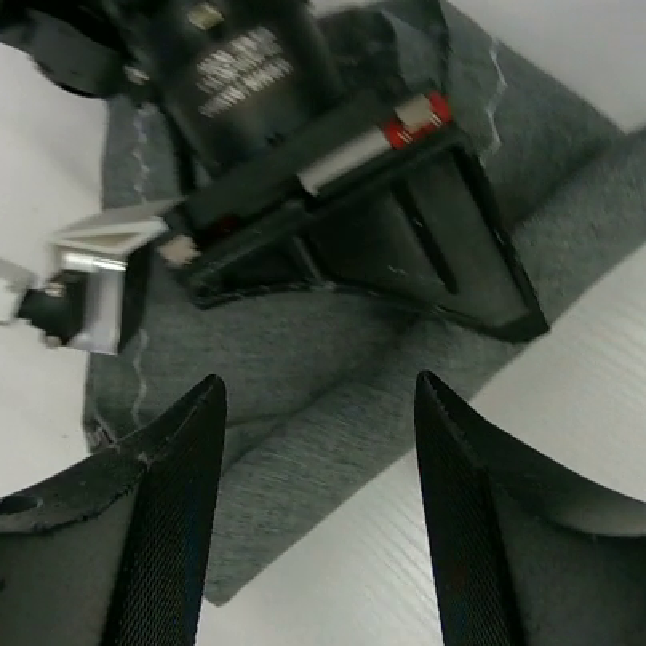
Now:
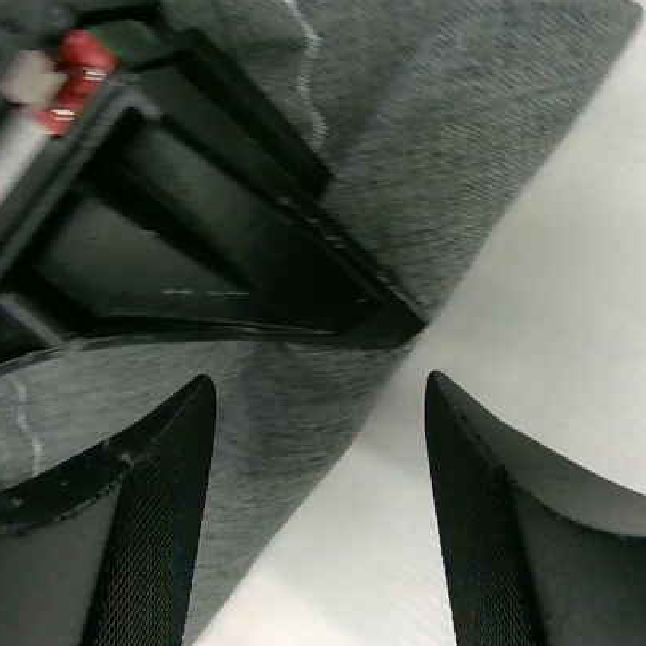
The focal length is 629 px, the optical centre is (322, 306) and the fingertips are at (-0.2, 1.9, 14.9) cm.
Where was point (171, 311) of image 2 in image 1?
[387, 283]
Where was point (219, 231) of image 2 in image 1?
[449, 239]
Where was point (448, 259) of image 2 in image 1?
[569, 293]
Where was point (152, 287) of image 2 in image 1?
[383, 263]
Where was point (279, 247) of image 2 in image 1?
[479, 259]
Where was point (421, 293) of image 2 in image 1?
[547, 310]
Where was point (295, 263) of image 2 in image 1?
[483, 272]
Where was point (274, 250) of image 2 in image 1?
[475, 260]
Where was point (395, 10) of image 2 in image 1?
[553, 140]
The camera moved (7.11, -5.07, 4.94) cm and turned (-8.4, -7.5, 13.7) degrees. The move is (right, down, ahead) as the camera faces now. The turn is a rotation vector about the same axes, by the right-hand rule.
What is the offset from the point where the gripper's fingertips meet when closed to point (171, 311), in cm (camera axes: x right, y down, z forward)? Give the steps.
Match in image 1: (387, 283)
Lens distortion: small
With the camera's turn undone = (387, 283) rotated by (8.4, 7.5, -13.7) degrees = (454, 163)
Disparity in x = 454 - 171 = 283 px
Pixels from centre = 454 - 322 = 132 px
Depth = (focal length * move right - pixels from centre * move ahead) / disparity = (629 * 7.11 - 132 * 4.94) / 283 = (4472.19 - 652.08) / 283 = 3820.11 / 283 = 13.5 cm
Right of the camera = (x - centre x) * depth / focal length = (171 - 322) * 13.5 / 629 = -3.2 cm
Down from the camera = (y - centre y) * depth / focal length = (311 - 306) * 13.5 / 629 = 0.1 cm
From the fingertips = (right, down, depth) - fingertips = (-3.2, 0.1, 13.5) - (-0.2, 1.9, 14.9) = (-3.0, -1.8, -1.4) cm
Is that point where the fingertips would close? no
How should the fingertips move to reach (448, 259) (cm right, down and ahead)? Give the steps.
Match in image 1: (569, 293)
Lens distortion: small
With the camera's turn undone = (569, 293) rotated by (8.4, 7.5, -13.7) degrees = (653, 123)
Disparity in x = 653 - 448 = 205 px
Pixels from centre = 653 - 322 = 331 px
Depth = (focal length * move right - pixels from centre * move ahead) / disparity = (629 * 7.11 - 331 * 4.94) / 205 = (4472.19 - 1635.14) / 205 = 2837.05 / 205 = 13.8 cm
Right of the camera = (x - centre x) * depth / focal length = (448 - 322) * 13.8 / 629 = 2.8 cm
Down from the camera = (y - centre y) * depth / focal length = (259 - 306) * 13.8 / 629 = -1.0 cm
From the fingertips = (right, down, depth) - fingertips = (2.8, -1.0, 13.8) - (-0.2, 1.9, 14.9) = (3.0, -2.9, -1.1) cm
Is that point where the fingertips would close? no
